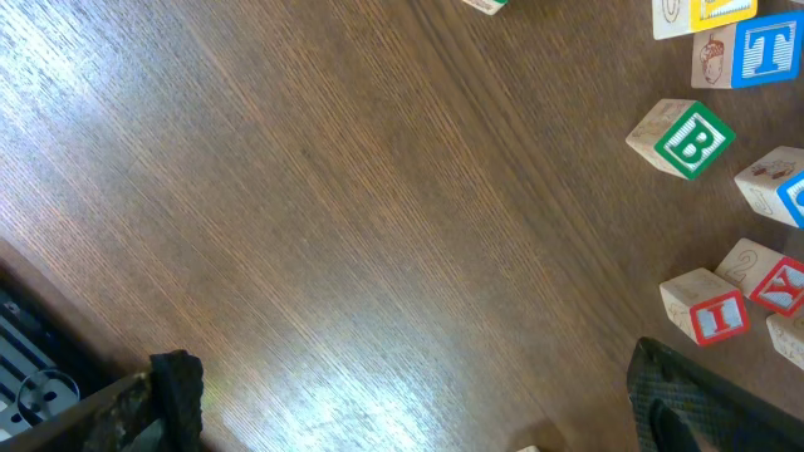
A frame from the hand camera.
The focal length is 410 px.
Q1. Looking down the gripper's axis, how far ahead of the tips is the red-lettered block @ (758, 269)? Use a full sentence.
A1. In the gripper's forward direction, the gap from the tips to the red-lettered block @ (758, 269) measures 134 mm.

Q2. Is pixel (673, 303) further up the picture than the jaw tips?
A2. Yes.

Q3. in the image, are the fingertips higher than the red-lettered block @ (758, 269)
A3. No.

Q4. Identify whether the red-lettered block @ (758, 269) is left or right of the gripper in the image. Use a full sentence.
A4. Measured against the claw, the red-lettered block @ (758, 269) lies right.

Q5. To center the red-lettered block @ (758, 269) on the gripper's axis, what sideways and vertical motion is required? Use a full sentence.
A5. The sideways and vertical offset from the gripper's axis to the red-lettered block @ (758, 269) is 211 mm to the right and 55 mm down.

